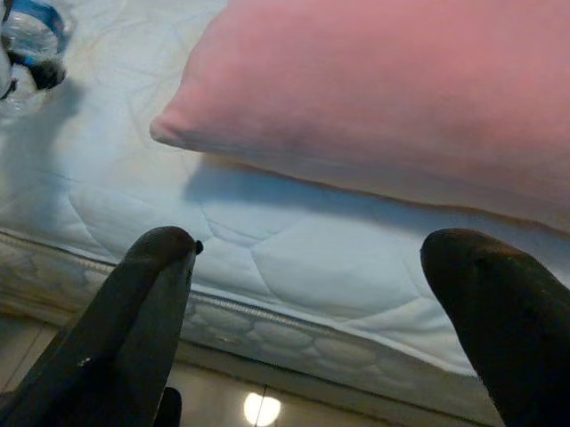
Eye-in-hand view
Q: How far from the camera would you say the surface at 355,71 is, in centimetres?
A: Depth: 22.3 centimetres.
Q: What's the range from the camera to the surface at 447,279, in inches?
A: Somewhere near 3.6 inches.
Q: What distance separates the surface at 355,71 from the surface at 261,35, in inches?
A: Close to 2.8 inches.
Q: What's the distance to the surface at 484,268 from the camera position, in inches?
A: Maybe 2.9 inches.
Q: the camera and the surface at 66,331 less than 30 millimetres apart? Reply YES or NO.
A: NO
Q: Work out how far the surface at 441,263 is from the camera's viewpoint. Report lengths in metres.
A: Around 0.093 metres.
